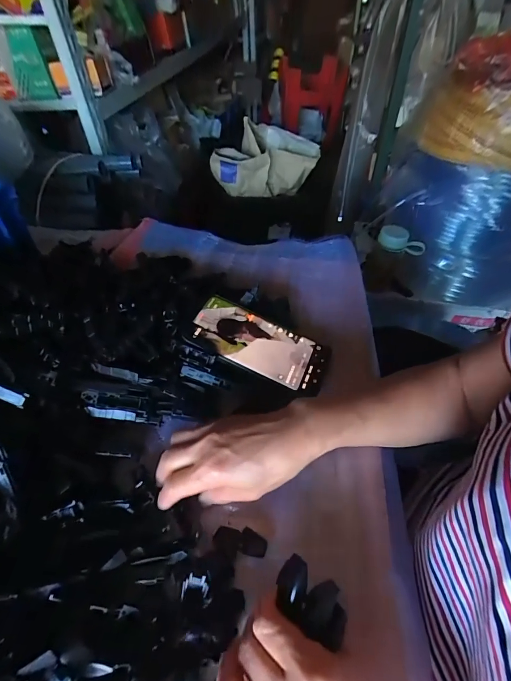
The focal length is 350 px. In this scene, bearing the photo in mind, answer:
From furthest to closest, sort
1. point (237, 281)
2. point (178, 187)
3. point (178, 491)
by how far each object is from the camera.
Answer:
point (178, 187)
point (237, 281)
point (178, 491)

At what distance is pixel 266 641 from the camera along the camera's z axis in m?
0.206

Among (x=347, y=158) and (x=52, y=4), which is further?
(x=347, y=158)

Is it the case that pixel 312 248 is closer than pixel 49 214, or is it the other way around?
pixel 312 248

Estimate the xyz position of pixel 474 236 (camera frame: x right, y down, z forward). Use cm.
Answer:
(47.5, -22.4, 75.9)

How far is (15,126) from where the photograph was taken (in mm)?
724

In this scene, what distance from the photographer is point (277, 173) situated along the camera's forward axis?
1.163 m

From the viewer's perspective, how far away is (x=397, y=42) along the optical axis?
0.866m

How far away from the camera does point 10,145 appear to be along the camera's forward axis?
0.708 m

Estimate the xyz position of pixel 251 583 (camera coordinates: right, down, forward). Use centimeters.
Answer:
(-0.3, 18.9, 27.2)

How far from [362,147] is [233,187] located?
0.395 metres

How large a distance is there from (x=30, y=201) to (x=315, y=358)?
767 millimetres

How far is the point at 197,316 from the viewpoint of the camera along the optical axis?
1.336ft

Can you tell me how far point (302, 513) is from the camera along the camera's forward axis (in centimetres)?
31.6

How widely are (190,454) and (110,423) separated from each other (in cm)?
11.7

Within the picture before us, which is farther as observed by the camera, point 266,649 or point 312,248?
point 312,248

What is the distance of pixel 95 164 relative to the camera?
82.4cm

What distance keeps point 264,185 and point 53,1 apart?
631 mm

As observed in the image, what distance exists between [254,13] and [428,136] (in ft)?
4.300

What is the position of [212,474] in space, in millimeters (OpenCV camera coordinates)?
(-33, 101, 264)

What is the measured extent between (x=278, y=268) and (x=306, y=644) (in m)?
0.455

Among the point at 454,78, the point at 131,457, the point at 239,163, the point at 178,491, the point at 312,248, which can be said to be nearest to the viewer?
the point at 178,491

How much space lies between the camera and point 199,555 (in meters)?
0.284
